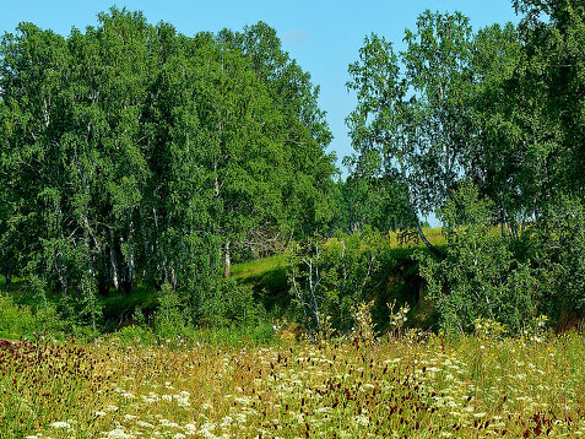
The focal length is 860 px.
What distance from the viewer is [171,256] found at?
49.0 metres

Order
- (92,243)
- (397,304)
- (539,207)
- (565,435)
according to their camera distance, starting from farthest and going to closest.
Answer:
1. (92,243)
2. (397,304)
3. (539,207)
4. (565,435)

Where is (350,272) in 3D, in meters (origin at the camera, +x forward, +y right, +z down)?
(47.05, 3.20, 2.86)

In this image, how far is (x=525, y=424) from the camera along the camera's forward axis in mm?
9099

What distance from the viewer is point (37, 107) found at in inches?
2041

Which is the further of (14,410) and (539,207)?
(539,207)

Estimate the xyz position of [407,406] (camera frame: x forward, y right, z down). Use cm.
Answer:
(940, 126, 201)

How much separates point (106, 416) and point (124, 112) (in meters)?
42.3

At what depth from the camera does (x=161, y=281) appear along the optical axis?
54.4m

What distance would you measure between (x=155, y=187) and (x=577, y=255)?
30.7 meters

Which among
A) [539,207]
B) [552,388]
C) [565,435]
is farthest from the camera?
[539,207]

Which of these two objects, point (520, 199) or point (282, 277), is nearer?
point (520, 199)

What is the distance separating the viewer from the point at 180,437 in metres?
8.32

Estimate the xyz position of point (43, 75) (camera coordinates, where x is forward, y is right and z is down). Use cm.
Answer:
(5163, -1424, -841)

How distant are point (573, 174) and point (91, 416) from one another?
2420 centimetres

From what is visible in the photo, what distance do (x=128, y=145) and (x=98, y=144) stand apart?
254 cm

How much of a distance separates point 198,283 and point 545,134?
20.3m

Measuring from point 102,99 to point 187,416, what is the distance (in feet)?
148

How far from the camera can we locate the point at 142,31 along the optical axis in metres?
61.3

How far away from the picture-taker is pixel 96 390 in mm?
10328

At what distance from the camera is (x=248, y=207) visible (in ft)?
164

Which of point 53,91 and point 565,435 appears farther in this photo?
point 53,91

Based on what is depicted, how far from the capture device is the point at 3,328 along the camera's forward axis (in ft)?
149
